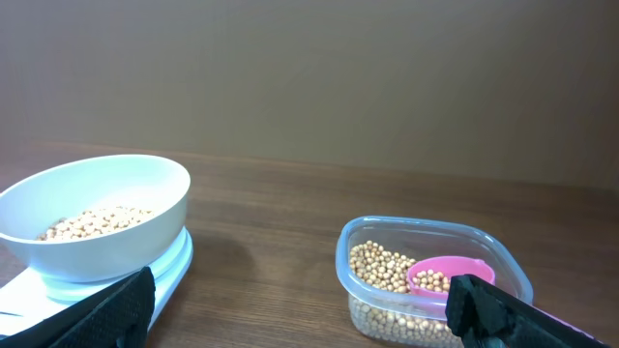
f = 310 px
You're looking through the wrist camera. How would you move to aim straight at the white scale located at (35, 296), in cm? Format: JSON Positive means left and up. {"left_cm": 24.8, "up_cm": -14.9}
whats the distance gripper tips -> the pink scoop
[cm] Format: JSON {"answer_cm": 26.7}
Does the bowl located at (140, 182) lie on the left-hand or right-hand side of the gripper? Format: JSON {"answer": "left"}
